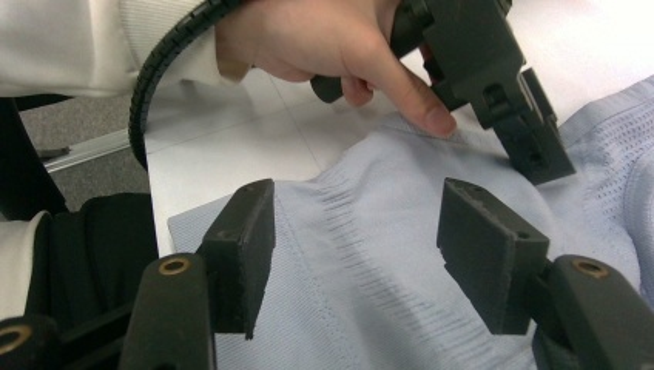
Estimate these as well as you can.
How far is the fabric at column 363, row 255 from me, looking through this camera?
about 18.9 centimetres

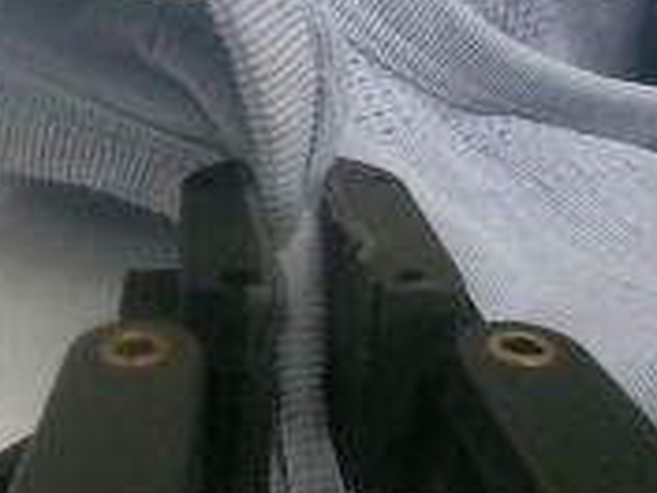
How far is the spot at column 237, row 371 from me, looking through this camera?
about 8.3 centimetres

